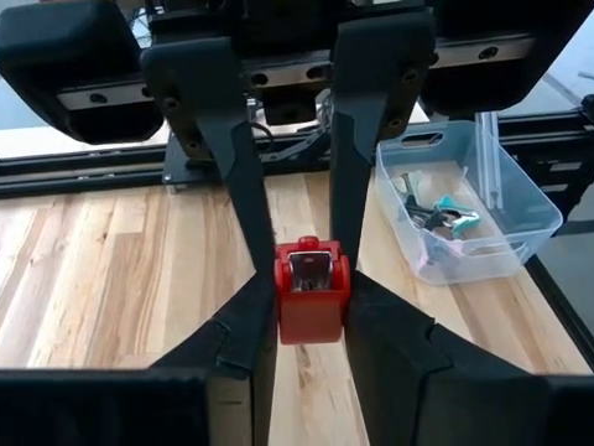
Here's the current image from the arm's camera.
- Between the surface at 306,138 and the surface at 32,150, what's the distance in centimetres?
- roughly 44.8 centimeters
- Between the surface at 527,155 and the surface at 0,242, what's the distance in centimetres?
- roughly 74.3 centimeters
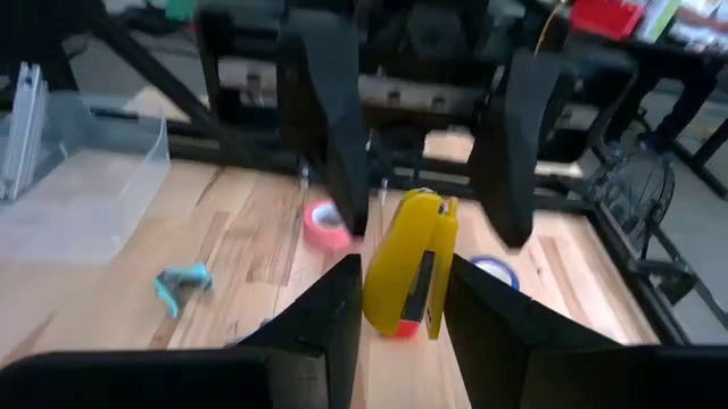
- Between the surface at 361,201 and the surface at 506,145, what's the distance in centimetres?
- roughly 5.7 centimeters
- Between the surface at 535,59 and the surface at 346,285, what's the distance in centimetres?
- roughly 11.5 centimeters
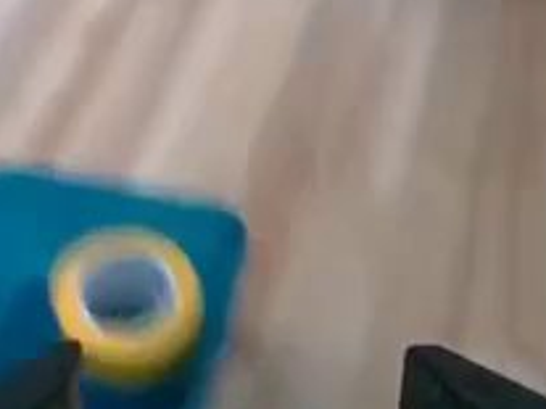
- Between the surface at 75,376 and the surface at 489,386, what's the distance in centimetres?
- roughly 4.6 centimeters
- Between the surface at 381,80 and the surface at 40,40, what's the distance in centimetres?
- roughly 20.9 centimeters
